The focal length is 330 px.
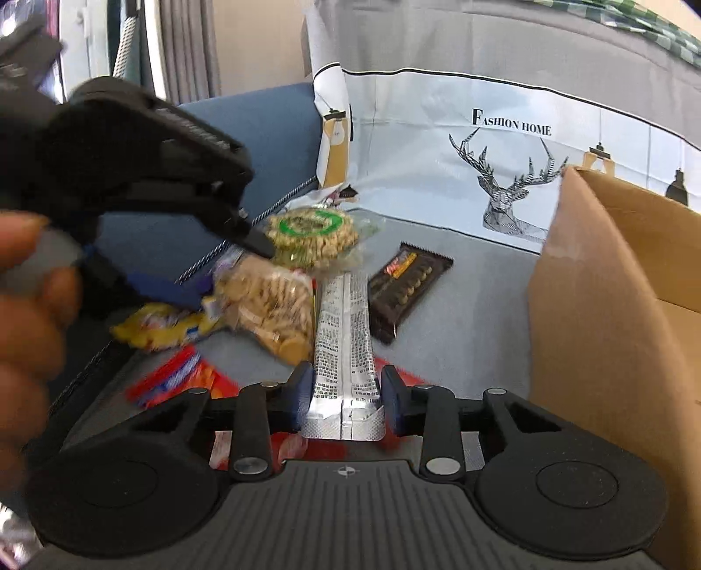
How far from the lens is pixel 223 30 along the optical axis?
0.633 meters

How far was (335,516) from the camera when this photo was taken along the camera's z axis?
0.045 meters

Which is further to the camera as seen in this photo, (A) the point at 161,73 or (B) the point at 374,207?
(A) the point at 161,73

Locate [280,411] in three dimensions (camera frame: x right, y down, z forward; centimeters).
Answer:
(-1.9, 3.3, 8.9)

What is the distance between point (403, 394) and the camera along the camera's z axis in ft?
0.326

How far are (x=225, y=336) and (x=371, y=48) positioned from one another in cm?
49.1

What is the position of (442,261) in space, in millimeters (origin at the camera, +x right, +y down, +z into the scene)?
(89, -33, 300)

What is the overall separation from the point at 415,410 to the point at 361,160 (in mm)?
477

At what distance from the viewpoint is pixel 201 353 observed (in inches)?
9.00

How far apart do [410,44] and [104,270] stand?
523mm

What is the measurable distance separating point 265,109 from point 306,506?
40.3cm

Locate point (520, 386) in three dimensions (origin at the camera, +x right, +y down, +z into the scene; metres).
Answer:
(0.120, 0.063, 0.200)

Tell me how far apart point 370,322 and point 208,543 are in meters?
0.215

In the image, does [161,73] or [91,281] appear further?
[161,73]

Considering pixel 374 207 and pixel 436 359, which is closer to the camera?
pixel 436 359

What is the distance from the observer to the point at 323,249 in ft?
0.859

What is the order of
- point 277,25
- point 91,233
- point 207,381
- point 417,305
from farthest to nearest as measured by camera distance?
point 277,25 → point 417,305 → point 207,381 → point 91,233

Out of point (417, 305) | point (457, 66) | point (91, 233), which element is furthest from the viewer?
point (457, 66)

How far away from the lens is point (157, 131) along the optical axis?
0.296ft

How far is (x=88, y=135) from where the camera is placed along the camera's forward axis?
7.5cm

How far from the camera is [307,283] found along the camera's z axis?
22.6cm

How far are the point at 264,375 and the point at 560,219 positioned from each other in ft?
0.812

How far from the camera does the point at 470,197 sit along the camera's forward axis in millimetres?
433
